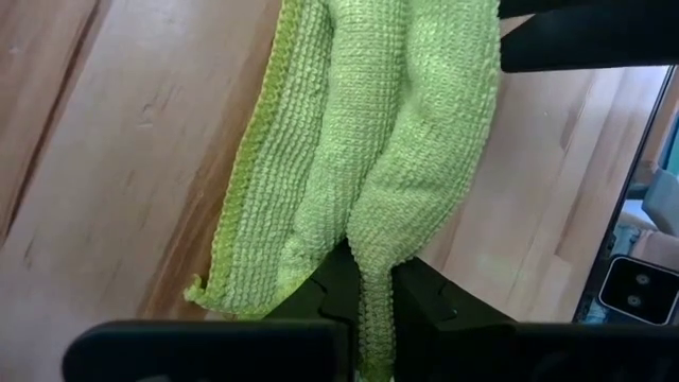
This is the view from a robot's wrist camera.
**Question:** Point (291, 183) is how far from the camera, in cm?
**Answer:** about 9.9 cm

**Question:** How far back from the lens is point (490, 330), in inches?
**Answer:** about 1.6 in

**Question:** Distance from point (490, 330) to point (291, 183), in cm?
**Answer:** about 6.9 cm

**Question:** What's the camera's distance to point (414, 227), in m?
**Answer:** about 0.085 m

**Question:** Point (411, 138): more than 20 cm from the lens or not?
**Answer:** no

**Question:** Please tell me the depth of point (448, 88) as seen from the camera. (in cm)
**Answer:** about 8.3 cm

